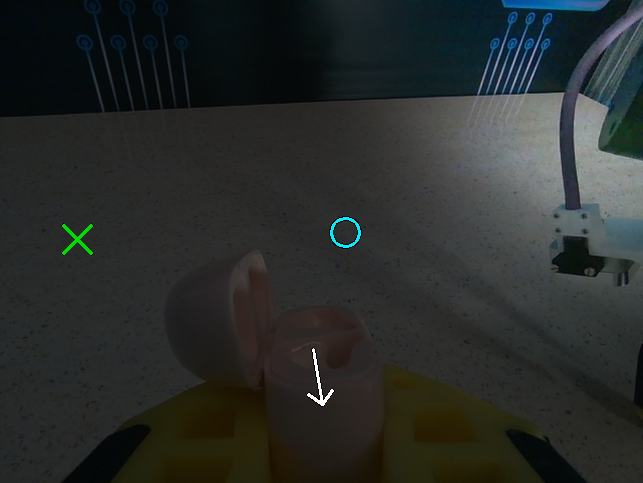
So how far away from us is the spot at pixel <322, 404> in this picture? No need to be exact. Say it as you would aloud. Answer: Two inches
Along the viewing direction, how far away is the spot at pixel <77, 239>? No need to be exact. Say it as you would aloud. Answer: Thirteen inches
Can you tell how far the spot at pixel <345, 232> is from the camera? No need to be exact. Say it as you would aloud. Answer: Fifteen inches
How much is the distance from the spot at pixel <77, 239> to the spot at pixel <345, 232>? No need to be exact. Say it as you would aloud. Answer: Nine inches
